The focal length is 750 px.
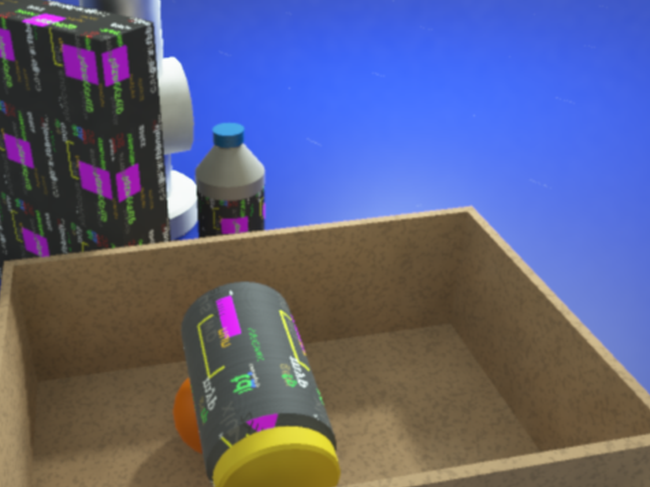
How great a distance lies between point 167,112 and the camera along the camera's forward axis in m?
0.74

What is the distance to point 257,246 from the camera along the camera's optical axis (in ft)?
1.96

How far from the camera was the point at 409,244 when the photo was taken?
640 mm

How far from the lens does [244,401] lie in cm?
42.3

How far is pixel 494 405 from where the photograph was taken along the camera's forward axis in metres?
0.62

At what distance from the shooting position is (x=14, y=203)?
650 mm

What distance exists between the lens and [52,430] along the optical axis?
563 millimetres

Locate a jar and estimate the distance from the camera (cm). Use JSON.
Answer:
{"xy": [256, 397], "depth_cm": 42.4}

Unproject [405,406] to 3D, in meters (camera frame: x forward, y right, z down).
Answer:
(0.609, 0.061, 0.128)

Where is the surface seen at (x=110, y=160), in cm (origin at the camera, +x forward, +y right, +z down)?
(54.9, -16.2, -6.2)

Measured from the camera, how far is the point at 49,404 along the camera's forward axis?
1.922ft
